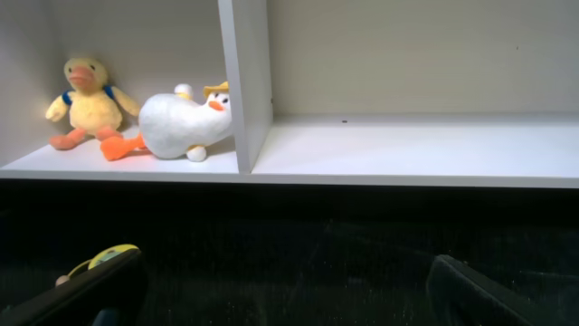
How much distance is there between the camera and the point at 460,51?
0.413 m

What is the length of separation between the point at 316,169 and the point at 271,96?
0.183m

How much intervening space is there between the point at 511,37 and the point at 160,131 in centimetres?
47.1

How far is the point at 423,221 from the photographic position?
37.2cm

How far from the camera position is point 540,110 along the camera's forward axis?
17.14 inches

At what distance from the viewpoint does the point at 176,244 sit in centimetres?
36.6

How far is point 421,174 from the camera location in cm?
30.6

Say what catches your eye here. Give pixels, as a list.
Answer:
- rattle drum (99, 258)

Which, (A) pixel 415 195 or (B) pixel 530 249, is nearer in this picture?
(B) pixel 530 249

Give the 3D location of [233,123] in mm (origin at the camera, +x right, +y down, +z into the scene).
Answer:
(-57, -44, 310)

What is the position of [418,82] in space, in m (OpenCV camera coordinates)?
(0.194, -0.123, 0.438)

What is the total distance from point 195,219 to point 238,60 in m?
0.228

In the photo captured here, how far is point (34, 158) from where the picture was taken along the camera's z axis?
1.195 ft

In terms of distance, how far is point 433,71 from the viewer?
42.9cm

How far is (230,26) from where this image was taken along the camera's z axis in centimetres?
27.6

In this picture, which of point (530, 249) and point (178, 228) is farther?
point (178, 228)

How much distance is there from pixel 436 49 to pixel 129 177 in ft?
1.416

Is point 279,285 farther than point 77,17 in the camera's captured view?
No
